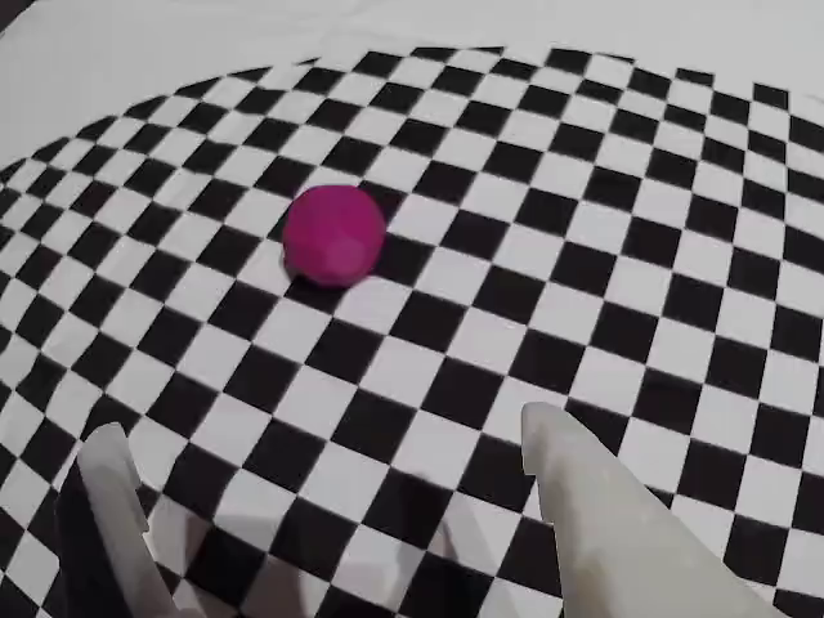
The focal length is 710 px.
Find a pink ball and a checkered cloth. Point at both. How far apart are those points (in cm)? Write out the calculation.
Pink ball: at (336, 225), depth ≈ 21.6 cm
Checkered cloth: at (605, 247), depth ≈ 24.6 cm
Offset across the image ≈ 9.0 cm
Depth offset = 24.6 - 21.6 = 3.0 cm
Straight-line distance = sqrt(offset across the image^2 + depth offset^2) = sqrt(9.0^2 + 3.0^2) = 9.5 cm
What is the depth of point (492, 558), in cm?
18.1
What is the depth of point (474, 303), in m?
0.233
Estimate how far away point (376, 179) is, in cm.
26.7
